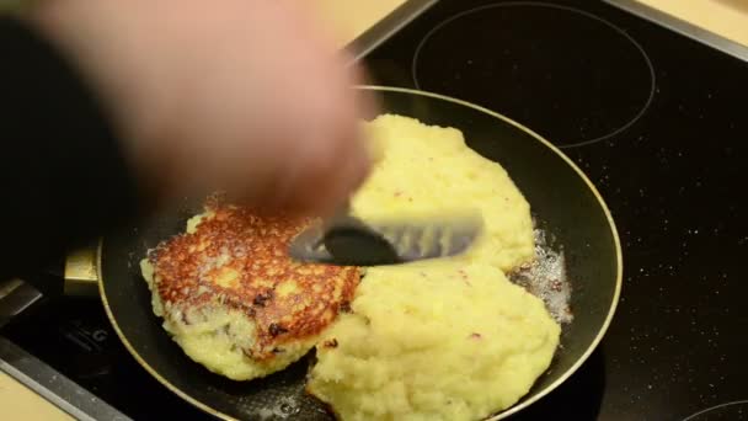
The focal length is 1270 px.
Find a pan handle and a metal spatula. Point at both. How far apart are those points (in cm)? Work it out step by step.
Pan handle: pixel (81, 272), depth ≈ 66.6 cm
Metal spatula: pixel (385, 239), depth ≈ 67.0 cm
Offset across the image ≈ 16.0 cm
Depth offset = 67.0 − 66.6 = 0.4 cm
Total distance = √(offset across the image² + depth offset²) = √(16.0² + 0.4²) = 16.0 cm
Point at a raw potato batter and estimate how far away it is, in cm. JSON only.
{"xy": [445, 187], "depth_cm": 70.5}
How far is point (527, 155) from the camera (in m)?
0.734
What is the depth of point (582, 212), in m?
0.699
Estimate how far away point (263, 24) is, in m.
0.510
